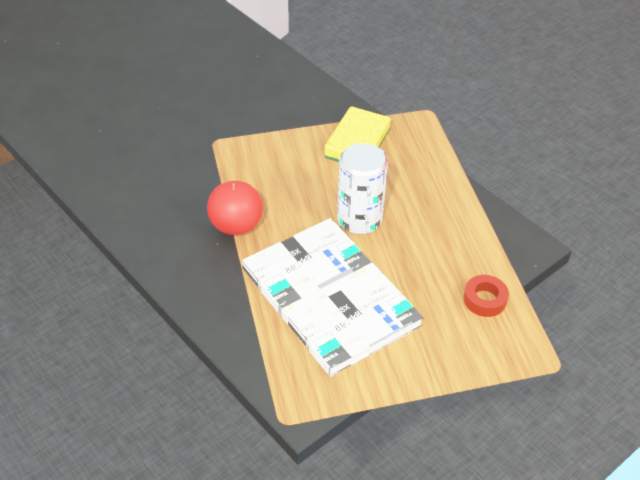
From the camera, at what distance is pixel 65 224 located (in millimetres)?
2521

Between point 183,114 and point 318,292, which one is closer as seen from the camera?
point 318,292

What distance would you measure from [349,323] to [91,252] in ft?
4.683

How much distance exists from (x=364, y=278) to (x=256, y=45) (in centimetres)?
58.5

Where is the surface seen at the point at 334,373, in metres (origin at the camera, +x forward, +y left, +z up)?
(1.151, -0.018, -0.168)

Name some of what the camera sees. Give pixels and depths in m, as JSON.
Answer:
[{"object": "sponge", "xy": [357, 132], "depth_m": 1.432}]

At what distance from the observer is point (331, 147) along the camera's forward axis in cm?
140.7

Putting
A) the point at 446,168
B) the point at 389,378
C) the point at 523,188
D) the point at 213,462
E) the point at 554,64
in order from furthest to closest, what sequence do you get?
the point at 554,64 > the point at 523,188 > the point at 213,462 > the point at 446,168 > the point at 389,378

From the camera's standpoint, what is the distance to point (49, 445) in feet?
6.741

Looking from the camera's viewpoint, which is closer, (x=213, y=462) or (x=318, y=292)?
(x=318, y=292)

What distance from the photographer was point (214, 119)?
1487 millimetres

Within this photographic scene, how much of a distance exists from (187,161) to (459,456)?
1.023m

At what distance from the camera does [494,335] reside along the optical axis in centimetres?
119.7

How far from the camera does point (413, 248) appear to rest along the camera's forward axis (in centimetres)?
130.0

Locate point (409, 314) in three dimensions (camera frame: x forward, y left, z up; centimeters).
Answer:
(119.7, -11.7, -9.8)

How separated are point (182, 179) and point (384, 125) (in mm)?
329

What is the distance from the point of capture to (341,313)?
3.924 feet

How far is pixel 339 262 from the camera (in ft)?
4.123
